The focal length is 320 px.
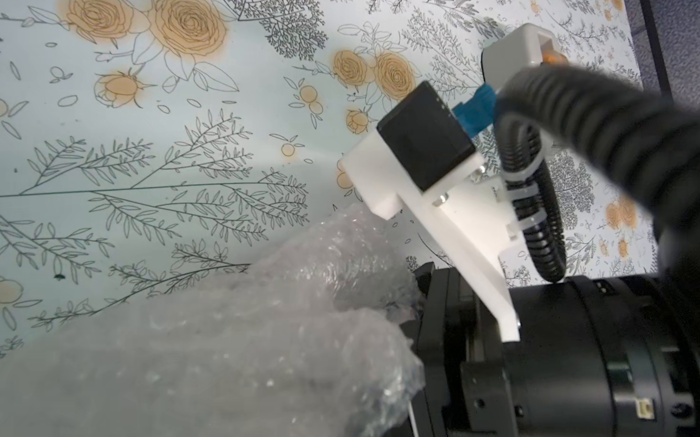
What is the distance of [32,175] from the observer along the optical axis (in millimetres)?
155

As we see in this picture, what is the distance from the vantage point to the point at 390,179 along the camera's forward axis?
0.374ft

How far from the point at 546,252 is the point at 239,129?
0.569 feet

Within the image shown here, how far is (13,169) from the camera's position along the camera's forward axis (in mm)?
152

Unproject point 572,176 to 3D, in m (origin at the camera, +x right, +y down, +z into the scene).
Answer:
(0.251, -0.045, 0.348)

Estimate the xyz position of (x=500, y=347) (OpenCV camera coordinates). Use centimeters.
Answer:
(4.7, 3.7, 9.9)

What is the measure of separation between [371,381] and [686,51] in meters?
0.725

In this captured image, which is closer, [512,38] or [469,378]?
[469,378]

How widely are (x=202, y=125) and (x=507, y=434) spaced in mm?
194

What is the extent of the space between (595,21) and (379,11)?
0.391 meters

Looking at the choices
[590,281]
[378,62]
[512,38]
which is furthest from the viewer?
[512,38]

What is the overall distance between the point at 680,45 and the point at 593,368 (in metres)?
0.673

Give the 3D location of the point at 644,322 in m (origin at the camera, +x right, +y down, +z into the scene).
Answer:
(0.100, 0.033, 0.104)

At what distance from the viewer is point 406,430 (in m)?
0.076

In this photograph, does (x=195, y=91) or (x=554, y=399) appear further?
(x=195, y=91)

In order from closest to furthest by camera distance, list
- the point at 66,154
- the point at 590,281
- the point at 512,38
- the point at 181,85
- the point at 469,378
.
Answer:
the point at 469,378
the point at 590,281
the point at 66,154
the point at 181,85
the point at 512,38

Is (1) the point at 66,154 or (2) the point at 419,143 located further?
(1) the point at 66,154

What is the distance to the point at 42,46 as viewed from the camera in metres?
0.163

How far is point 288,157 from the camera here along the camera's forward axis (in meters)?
0.208

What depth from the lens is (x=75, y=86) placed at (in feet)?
0.544

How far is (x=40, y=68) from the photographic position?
0.161 metres

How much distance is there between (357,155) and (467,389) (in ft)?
0.258

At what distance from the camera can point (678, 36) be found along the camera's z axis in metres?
0.485
